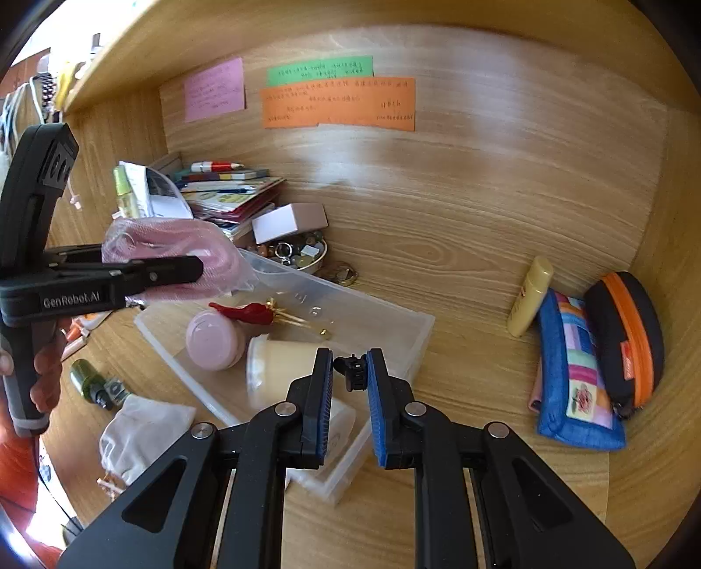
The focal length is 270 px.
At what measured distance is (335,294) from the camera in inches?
10.43

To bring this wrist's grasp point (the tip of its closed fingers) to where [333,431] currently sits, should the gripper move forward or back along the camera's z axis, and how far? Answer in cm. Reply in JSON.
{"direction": "forward", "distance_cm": 3.1}

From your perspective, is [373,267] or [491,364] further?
[373,267]

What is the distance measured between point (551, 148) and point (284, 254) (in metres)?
0.348

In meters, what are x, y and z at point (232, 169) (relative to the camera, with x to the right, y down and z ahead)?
(-0.167, -0.178, 0.345)

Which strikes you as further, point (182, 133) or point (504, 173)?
point (182, 133)

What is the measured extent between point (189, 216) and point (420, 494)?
1.135ft

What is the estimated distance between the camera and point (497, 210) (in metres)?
0.268

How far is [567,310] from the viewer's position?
0.743 ft

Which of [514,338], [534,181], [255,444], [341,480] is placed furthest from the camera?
[514,338]

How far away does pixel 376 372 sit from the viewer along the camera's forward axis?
0.327ft

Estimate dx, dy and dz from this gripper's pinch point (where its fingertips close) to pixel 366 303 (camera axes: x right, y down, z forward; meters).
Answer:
(0.017, -0.025, 0.119)

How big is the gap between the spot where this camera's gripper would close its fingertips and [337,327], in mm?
169

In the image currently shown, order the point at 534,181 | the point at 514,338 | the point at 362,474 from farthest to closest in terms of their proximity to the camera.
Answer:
the point at 514,338
the point at 534,181
the point at 362,474

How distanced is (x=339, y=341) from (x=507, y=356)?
0.656 ft

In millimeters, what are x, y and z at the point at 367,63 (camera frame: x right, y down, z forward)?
(24, -251, 221)

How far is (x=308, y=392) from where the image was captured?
0.287ft

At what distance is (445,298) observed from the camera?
0.358 m

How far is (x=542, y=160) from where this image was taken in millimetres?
209

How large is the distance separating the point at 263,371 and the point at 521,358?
0.926 ft

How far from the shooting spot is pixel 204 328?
243 mm

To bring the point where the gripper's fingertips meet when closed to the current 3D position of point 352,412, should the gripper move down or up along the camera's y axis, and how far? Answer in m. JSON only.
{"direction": "down", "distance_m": 0.049}

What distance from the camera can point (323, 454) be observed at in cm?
6.9

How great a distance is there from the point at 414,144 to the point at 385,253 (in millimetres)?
151

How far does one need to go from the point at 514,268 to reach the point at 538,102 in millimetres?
206

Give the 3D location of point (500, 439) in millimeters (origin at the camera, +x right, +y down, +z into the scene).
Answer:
(44, 43, 60)

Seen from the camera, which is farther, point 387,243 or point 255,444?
point 387,243
